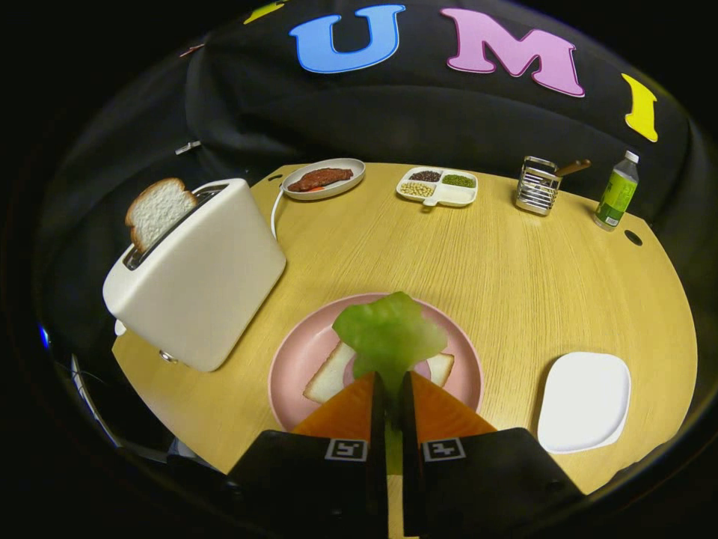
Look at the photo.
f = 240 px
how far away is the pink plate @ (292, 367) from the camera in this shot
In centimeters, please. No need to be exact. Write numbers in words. twenty-three centimetres
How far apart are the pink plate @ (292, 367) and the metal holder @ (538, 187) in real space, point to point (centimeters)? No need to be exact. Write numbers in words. fifty-one centimetres
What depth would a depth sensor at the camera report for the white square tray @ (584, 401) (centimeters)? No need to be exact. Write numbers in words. thirteen centimetres
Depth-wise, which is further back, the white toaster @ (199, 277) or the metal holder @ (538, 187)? the metal holder
